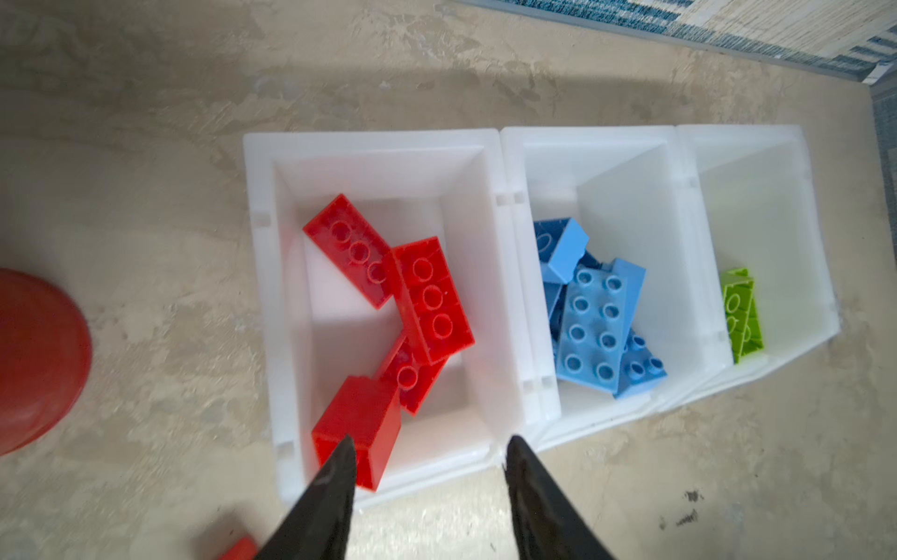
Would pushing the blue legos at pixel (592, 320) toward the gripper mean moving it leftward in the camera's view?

Yes

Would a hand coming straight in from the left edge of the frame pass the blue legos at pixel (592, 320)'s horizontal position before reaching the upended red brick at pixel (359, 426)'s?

No

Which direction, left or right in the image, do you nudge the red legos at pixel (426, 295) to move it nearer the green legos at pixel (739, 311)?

Right

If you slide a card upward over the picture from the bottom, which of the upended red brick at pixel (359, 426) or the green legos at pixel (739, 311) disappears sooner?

The upended red brick

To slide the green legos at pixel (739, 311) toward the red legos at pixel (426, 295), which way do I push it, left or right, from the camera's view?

Left

